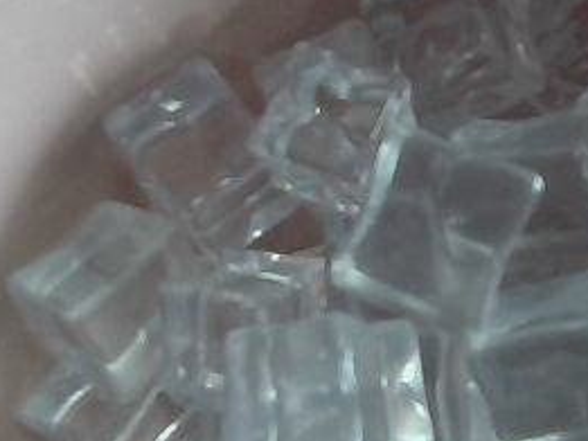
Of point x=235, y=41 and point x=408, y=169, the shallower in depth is point x=408, y=169.
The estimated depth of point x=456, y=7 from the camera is 0.16 metres.
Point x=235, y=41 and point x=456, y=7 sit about 0.04 metres from each other.
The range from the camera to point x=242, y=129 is 0.17 metres.
